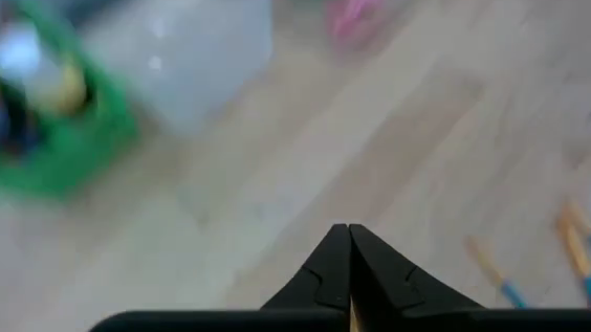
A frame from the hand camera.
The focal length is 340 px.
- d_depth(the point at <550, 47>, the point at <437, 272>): 0.067m.
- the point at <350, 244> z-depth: 0.088m.
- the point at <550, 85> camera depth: 0.282m.
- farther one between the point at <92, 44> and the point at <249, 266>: The point at <92, 44>.
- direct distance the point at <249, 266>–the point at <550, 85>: 0.293m.
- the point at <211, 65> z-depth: 0.322m.
